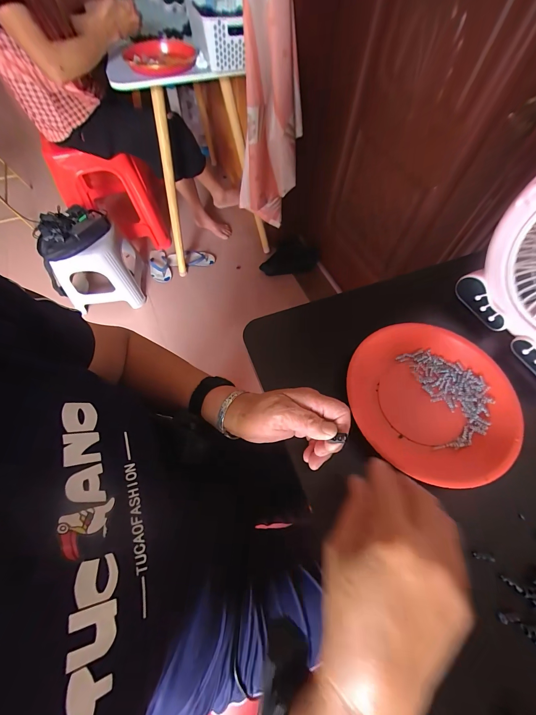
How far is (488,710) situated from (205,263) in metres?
1.508

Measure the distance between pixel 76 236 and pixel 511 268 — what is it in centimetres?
123.6

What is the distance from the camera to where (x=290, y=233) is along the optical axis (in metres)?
1.360

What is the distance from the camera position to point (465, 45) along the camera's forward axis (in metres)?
0.594

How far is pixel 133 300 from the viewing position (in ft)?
4.069

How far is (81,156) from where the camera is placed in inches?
39.55

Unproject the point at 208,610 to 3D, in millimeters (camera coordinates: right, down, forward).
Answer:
(-66, 282, 312)

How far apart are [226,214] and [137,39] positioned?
724 mm

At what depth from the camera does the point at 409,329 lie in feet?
1.232

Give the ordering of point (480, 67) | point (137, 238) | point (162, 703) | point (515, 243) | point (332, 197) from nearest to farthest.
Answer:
point (162, 703), point (515, 243), point (480, 67), point (332, 197), point (137, 238)

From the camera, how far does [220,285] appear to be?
145.0 centimetres

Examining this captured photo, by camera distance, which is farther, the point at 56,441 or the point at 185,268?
the point at 185,268

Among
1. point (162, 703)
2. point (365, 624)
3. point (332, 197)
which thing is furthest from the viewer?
point (332, 197)

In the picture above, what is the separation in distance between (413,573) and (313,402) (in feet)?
0.465

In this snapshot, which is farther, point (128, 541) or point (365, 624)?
point (128, 541)

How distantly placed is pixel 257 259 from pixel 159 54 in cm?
84.5

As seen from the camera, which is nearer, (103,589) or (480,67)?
(103,589)

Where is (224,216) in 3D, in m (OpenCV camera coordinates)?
(-0.236, -0.770, 1.535)

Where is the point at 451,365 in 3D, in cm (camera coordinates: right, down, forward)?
(24.3, 1.0, 37.0)

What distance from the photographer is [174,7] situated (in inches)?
39.40

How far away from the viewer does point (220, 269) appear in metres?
1.444

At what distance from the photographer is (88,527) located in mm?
189

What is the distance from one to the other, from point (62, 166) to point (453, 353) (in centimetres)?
153.0
